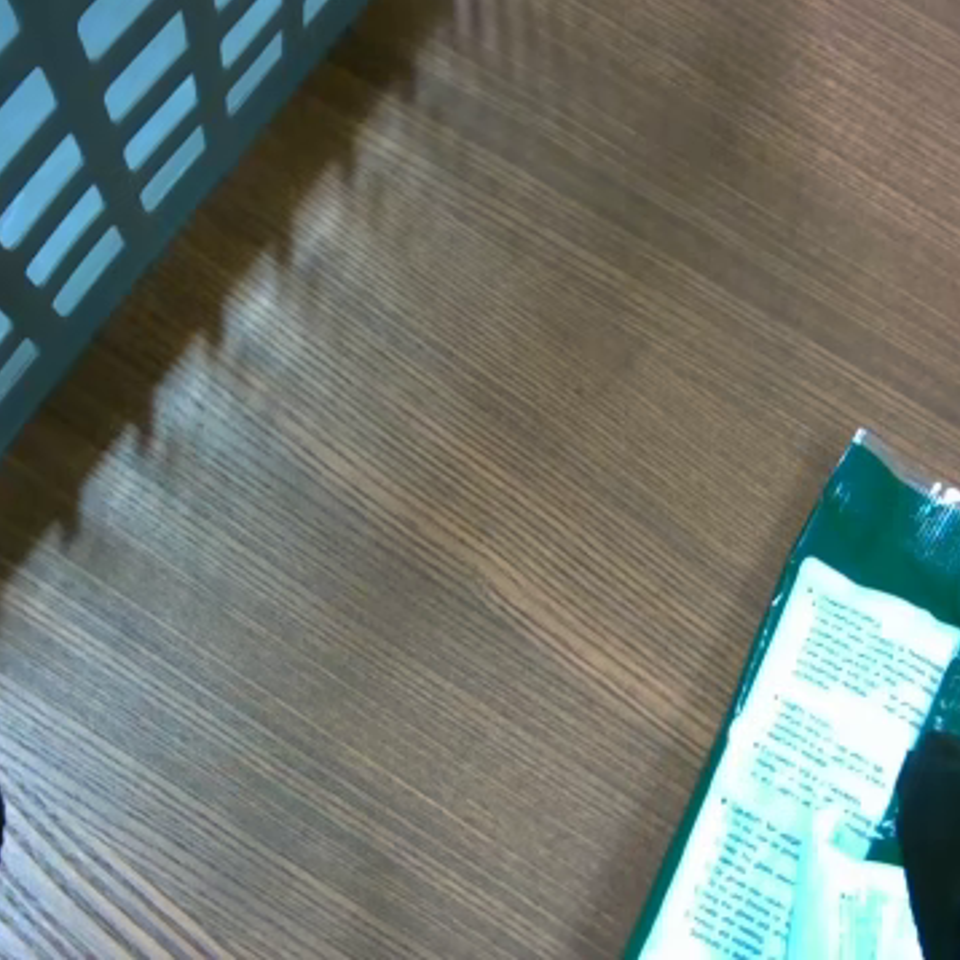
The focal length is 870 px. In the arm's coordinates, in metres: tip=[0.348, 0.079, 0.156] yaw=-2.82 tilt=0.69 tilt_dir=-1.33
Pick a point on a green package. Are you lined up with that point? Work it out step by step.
Green package: at (945, 626)
Where the gripper would land if it went straight down: (412, 719)
Error right in the picture ~ 0.161 m
Error up in the picture ~ 0.028 m
Picture right, in the arm's axes = (cos(yaw), sin(yaw)) = (cos(-2.82), sin(-2.82)) = (-0.949, -0.316)
Picture up, in the arm's axes = (-sin(yaw), cos(yaw)) = (0.316, -0.949)
Move = error right * picture right + error up * picture up = 0.161 * (-0.949, -0.316) + 0.028 * (0.316, -0.949) = (-0.144, -0.077) m
Goal = tip + move = (0.348, 0.079) + (-0.144, -0.077) = (0.204, 0.002) m
Distance to move = sqrt((-0.144)**2 + (-0.077)**2) = 0.163 m
Lined up (within 0.02 m)? 0.163 >= 0.02, so no
